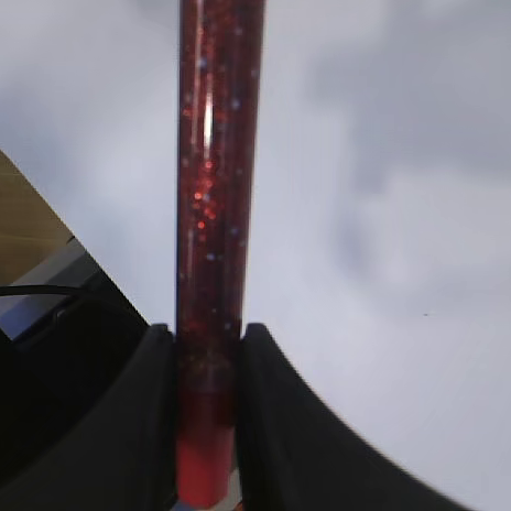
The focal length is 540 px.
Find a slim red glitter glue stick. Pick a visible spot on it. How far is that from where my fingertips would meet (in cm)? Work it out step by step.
Where the fingertips would meet: pixel (204, 339), depth: about 12.1 cm
Slim red glitter glue stick: pixel (220, 12), depth: about 8.4 cm
Ahead = object depth - fingertip depth = 8.4 - 12.1 = -3.7 cm
Right of the fingertips: about 0.3 cm
Down from the fingertips: about -5.8 cm
Total distance = sqrt(ahead^2 + right^2 + down^2) = sqrt((-3.7)^2 + 0.3^2 + (-5.8)^2) = 6.9 cm
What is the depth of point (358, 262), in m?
0.269
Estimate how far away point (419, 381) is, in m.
0.267
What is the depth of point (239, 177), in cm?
9.4
